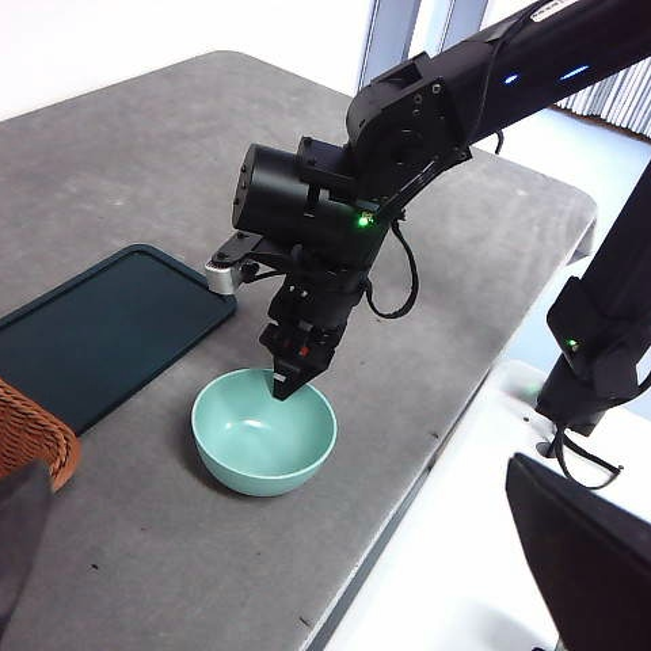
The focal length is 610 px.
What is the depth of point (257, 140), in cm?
99.1
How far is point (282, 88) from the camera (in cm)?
115.7
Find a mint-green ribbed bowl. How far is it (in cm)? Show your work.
Pixel: (263, 444)
Endpoints: (193, 409), (325, 457)
Size in the image = √((325 − 193)² + (457 − 409)²) = 140 px
Real size ≈ 12.0 cm
Depth = focal length × real size / size in the image = 610 × 12.0 / 140 = 52.3 cm
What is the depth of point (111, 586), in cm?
44.9
